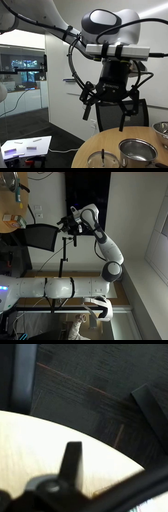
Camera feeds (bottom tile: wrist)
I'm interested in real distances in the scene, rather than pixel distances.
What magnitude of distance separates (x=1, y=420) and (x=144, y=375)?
0.89 meters

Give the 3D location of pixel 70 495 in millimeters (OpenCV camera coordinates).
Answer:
(-4, 22, 112)

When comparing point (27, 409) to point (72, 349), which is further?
point (72, 349)

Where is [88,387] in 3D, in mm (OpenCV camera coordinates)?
(17, -149, 1253)

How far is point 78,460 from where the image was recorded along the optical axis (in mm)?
136

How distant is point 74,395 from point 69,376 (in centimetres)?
7.3

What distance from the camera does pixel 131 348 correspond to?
128.0cm

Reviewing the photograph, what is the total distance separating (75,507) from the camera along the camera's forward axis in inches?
4.10

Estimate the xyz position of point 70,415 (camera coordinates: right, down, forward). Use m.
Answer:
(-0.047, -0.048, 1.241)

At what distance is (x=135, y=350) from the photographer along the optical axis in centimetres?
128.1

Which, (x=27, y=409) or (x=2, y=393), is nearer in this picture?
(x=27, y=409)

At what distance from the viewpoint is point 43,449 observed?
49.3 cm

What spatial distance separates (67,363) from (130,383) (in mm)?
248

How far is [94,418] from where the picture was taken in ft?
4.09

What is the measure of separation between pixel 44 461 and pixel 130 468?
4.98 inches

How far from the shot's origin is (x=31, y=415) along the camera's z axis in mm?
1231

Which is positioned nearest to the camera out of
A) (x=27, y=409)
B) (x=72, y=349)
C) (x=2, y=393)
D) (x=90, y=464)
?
(x=90, y=464)

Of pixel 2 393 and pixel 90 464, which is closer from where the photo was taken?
pixel 90 464

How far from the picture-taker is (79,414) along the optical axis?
4.079 feet

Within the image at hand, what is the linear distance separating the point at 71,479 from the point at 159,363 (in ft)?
4.05

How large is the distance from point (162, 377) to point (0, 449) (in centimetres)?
93.5

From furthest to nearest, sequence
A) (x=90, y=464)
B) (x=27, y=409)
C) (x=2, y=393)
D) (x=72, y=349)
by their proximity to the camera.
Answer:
(x=72, y=349)
(x=2, y=393)
(x=27, y=409)
(x=90, y=464)

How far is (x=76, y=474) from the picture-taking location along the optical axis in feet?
0.42
